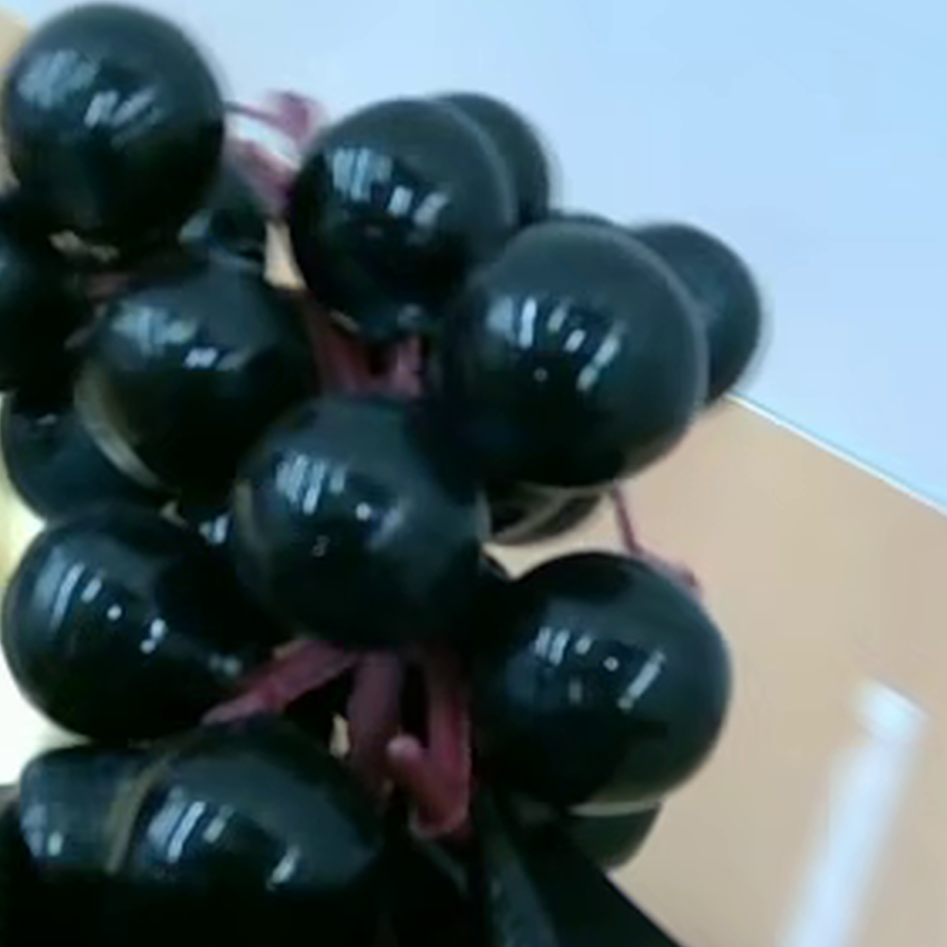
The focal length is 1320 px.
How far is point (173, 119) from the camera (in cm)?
10.8
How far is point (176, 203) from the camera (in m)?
0.111
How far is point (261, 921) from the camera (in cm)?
9.5
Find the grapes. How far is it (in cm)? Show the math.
Location: (331, 476)
Endpoints: (234, 524), (486, 524)
Size in pixels = 486 - 234 = 252 px
Actual size ≈ 2.0 cm
Distance = focal length × actual size / size in pixels = 1320 × 2.0 / 252 = 10.5 cm
